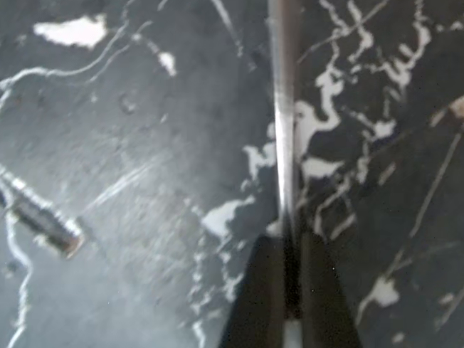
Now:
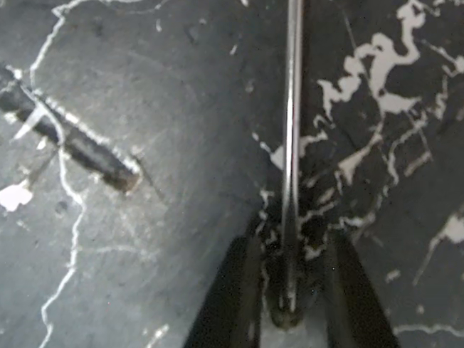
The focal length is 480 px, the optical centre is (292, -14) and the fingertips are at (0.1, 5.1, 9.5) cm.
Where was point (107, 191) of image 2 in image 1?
[51, 253]
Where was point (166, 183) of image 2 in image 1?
[105, 245]
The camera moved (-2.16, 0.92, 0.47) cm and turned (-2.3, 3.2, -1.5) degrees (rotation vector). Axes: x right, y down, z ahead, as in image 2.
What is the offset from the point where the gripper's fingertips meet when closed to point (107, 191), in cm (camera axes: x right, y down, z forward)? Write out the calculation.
Same point in image 1: (51, 253)
Lens distortion: small
With the camera's turn undone = (51, 253) rotated by (2.3, -3.2, 1.5) degrees = (15, 229)
Disparity in x = 15 - 107 = -92 px
Pixels from centre = 15 - 292 = -277 px
Depth = (focal length × move right - pixels from centre × move ahead) / disparity = (480 × (-2.16) - (-277) × 0.47) / (-92) = (-1036.8 - (-130.19)) / (-92) = -906.61 / (-92) = 9.9 cm
Right of the camera ≈ -3.8 cm
Down from the camera ≈ 3.9 cm
From the fingertips = (right, down, depth) - fingertips = (-3.8, 3.9, 9.9) - (0.1, 5.1, 9.5) = (-3.9, -1.2, 0.4) cm
Would the fingertips close on that exact spot? maybe
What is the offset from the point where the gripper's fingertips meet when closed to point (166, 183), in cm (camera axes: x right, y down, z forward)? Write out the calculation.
Same point in image 1: (105, 245)
Lens distortion: small
With the camera's turn undone = (105, 245) rotated by (2.3, -3.2, 1.5) degrees = (71, 221)
Disparity in x = 71 - 166 = -95 px
Pixels from centre = 71 - 292 = -221 px
Depth = (focal length × move right - pixels from centre × move ahead) / disparity = (480 × (-2.16) - (-221) × 0.47) / (-95) = (-1036.8 - (-103.87)) / (-95) = -932.93 / (-95) = 9.8 cm
Right of the camera ≈ -2.6 cm
Down from the camera ≈ 3.8 cm
From the fingertips = (right, down, depth) - fingertips = (-2.6, 3.8, 9.8) - (0.1, 5.1, 9.5) = (-2.7, -1.3, 0.3) cm
Would the fingertips close on that exact spot? maybe
